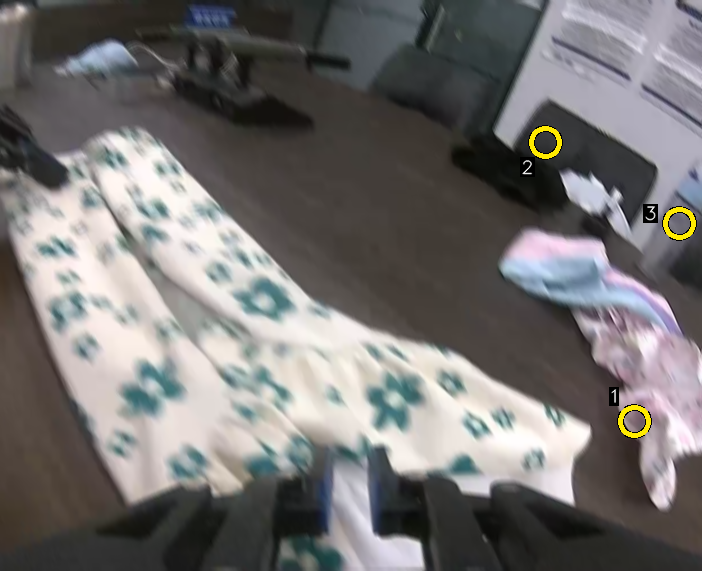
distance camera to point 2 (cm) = 131.4
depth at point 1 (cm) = 29.5
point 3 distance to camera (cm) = 59.9
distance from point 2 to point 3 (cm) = 81.2
